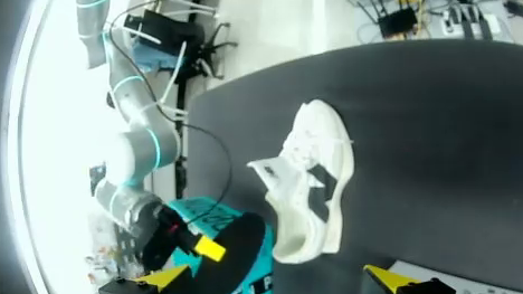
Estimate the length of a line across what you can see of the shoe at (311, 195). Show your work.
Actual size ≈ 23.9 cm
Edge pixels: (292, 128), (327, 253)
Size in pixels = √((327 − 292)² + (253 − 128)²) = 130 px
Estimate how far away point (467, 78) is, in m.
0.231
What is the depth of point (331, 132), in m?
0.378
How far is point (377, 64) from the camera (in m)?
0.338
